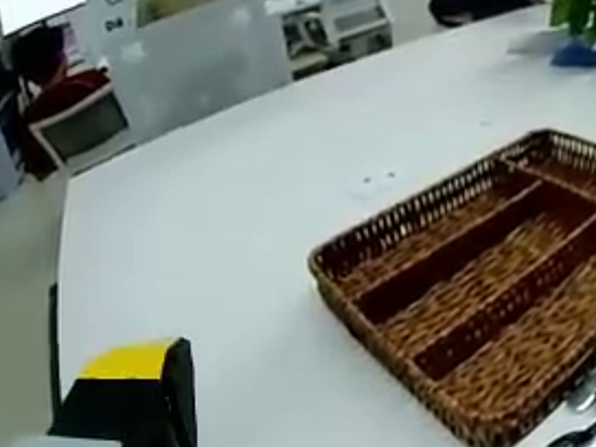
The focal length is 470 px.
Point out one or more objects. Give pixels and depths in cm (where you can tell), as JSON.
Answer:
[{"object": "white table", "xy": [261, 266], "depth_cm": 54.0}, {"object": "brown wicker basket", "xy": [513, 277]}]

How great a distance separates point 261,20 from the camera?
46.23 inches

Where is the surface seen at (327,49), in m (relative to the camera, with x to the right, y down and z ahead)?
(0.155, -1.065, 2.718)

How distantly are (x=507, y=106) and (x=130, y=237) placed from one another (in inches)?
25.96

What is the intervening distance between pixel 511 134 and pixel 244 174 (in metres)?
0.429

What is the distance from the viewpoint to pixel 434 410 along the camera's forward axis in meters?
0.310

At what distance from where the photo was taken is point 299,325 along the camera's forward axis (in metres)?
0.445

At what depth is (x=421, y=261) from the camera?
1.362 ft

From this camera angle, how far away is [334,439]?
1.070 feet

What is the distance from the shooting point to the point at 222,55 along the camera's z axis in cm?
115.6

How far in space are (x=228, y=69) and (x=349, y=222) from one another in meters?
0.769

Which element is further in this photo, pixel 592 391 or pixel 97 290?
pixel 97 290

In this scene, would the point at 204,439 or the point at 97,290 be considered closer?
the point at 204,439

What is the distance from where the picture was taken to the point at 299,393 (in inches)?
14.75

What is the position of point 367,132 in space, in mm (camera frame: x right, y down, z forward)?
(116, -154, 768)

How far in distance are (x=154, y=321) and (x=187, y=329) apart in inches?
2.02

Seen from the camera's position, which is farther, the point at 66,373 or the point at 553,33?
the point at 553,33

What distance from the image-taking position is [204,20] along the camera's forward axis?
1.114 metres
